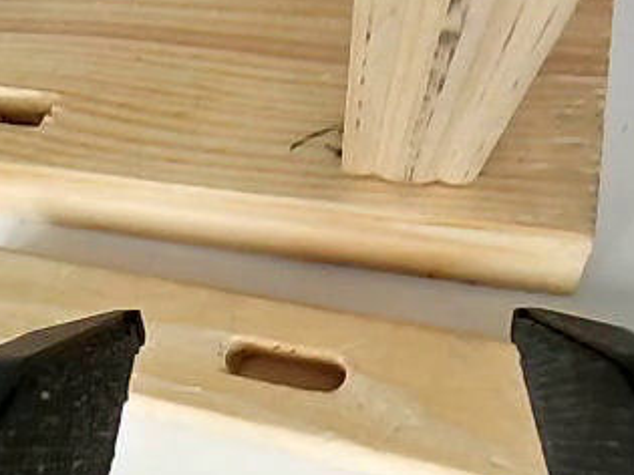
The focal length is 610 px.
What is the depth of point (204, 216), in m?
0.180
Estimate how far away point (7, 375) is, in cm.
6.9
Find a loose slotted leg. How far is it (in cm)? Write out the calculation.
Position in the image: (290, 369)
Edge pixels: (227, 430), (254, 296)
Apparent size = √((254 − 227)² + (430 − 296)²) = 137 px
Actual size ≈ 3.6 cm
Distance = focal length × actual size ÷ apparent size = 610 × 3.6 ÷ 137 = 16.0 cm
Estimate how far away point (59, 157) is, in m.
0.182
